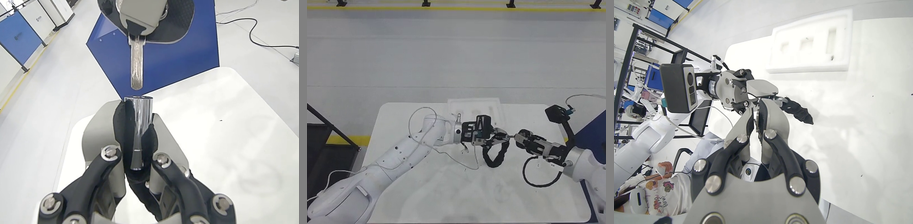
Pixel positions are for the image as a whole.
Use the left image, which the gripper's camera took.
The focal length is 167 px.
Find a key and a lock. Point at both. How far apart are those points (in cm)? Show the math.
Key: at (136, 67), depth ≈ 10.7 cm
Lock: at (136, 149), depth ≈ 10.8 cm
Offset in the image plane ≈ 5.3 cm
Depth offset = 10.8 - 10.7 = 0.1 cm
Straight-line distance = √(offset in the image plane² + depth offset²) = √(5.3² + 0.1²) = 5.3 cm
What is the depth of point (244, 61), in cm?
138.6
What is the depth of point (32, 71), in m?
3.693
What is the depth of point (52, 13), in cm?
518.1
